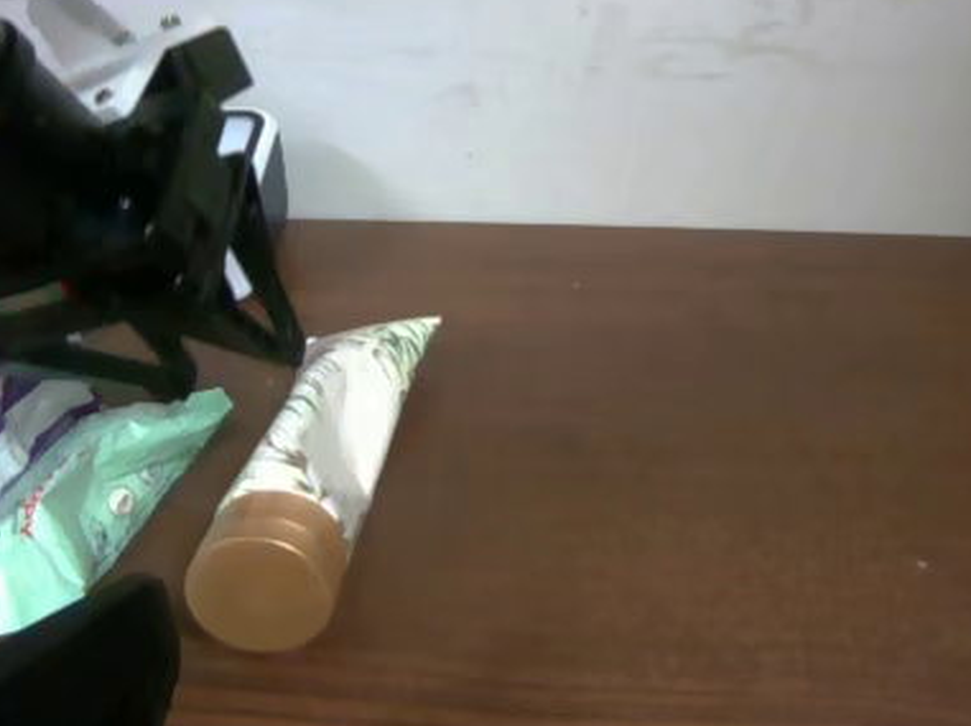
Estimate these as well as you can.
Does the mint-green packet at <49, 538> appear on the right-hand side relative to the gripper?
No.
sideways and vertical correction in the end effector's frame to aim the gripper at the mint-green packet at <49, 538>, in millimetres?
Left 184 mm, then down 114 mm.
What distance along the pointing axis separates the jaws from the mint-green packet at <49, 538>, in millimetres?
Approx. 151 mm.
